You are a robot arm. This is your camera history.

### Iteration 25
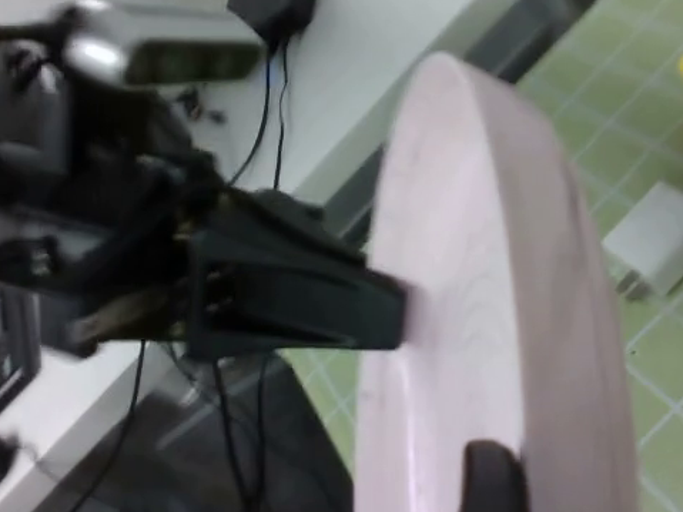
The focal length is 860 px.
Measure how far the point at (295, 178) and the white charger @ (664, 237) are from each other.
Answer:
37.0 cm
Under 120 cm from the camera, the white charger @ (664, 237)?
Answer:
yep
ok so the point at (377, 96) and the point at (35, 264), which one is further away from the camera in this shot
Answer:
the point at (377, 96)

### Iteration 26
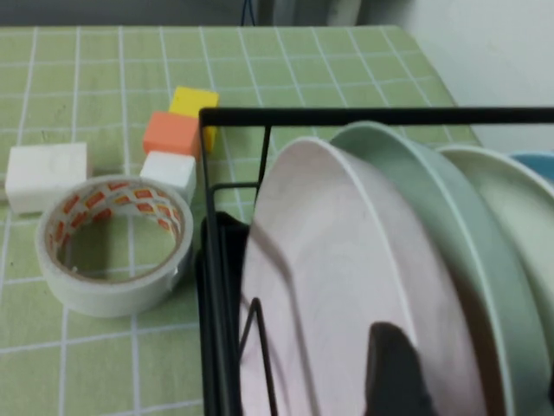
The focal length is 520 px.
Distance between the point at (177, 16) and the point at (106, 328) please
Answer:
50.5 cm
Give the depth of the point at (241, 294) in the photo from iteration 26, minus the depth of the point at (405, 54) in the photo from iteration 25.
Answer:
-45.8 cm
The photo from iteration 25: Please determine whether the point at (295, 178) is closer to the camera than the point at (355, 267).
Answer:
nope
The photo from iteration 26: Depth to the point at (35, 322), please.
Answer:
31.5 cm
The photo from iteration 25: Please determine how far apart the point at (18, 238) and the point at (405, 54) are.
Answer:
49.7 cm
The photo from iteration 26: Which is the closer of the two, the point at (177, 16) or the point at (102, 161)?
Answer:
the point at (102, 161)
